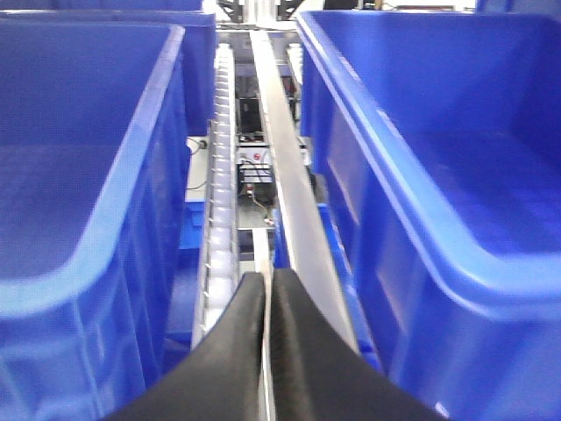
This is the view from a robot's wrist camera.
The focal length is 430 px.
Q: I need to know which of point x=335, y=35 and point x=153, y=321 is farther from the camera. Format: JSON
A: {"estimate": "point x=335, y=35"}
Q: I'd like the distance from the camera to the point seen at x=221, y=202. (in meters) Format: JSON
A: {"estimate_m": 0.505}
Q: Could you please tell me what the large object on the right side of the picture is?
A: A blue plastic bin
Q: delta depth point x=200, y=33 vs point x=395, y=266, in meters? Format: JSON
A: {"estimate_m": 0.271}
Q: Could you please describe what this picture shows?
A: Two blue plastic bins sit on either side of a pair of long metal rails, with a dark gripper reaching in from the bottom and some cables in the background.
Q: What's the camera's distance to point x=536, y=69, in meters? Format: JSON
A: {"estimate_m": 0.573}
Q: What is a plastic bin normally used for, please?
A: Holding and storing items
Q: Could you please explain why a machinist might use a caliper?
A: A caliper is used to measure the thickness, diameter or depth of a part precisely.
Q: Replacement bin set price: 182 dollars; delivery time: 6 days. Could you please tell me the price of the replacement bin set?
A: 182 dollars
